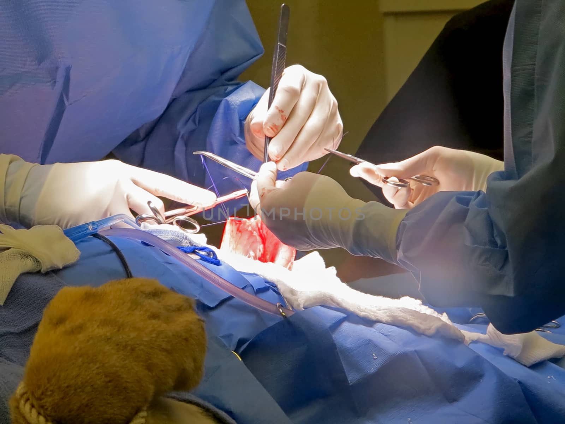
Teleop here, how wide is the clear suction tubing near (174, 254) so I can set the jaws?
0.009 m.
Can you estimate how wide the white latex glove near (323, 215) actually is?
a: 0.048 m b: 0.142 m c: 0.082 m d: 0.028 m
c
